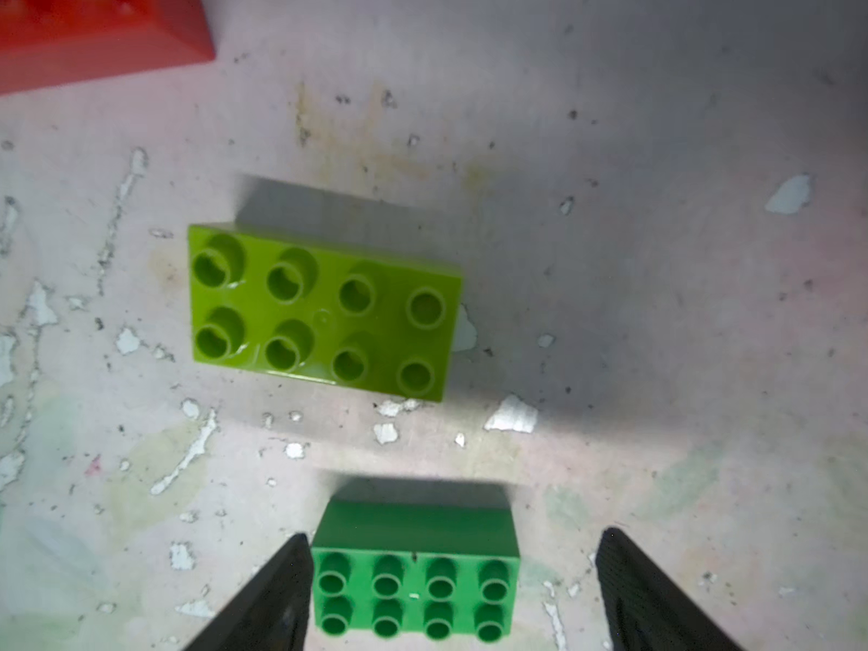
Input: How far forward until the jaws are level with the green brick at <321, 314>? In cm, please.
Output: ~2.0 cm.
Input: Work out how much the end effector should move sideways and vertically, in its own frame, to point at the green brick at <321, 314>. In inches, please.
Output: 1.3 in left / 2.0 in up.
